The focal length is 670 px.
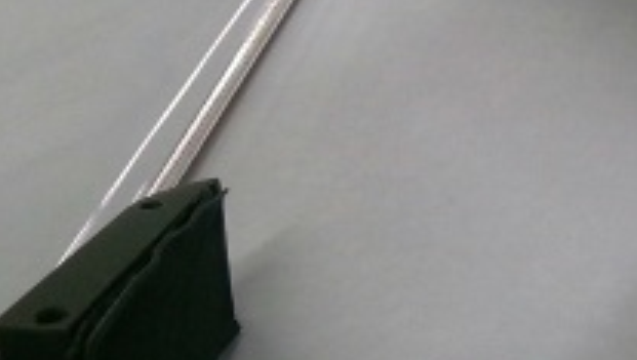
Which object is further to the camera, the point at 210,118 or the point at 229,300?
the point at 210,118

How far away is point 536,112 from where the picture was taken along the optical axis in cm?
13.3

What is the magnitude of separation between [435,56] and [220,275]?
0.073m

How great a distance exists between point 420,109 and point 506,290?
0.043 metres

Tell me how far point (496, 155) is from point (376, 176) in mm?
24

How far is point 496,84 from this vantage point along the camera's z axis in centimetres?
13.8

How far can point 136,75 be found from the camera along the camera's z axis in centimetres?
15.5

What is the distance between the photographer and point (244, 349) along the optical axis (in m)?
0.110

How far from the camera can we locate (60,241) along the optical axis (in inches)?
5.29

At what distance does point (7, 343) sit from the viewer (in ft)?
0.220

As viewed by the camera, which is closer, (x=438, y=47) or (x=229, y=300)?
(x=229, y=300)

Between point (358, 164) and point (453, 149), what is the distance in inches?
0.76

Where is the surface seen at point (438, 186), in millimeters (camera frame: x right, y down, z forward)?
(24, 1, 129)

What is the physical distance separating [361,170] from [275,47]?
1.47 inches

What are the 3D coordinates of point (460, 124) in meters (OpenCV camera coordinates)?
(0.029, -0.011, 0.135)

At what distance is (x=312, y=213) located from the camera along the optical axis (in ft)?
0.431

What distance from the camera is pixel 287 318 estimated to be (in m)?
0.118

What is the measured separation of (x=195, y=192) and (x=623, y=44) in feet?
0.321

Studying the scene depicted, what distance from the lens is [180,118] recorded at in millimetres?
148

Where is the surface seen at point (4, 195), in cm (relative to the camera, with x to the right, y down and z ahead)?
(-6.1, 0.3, 14.6)
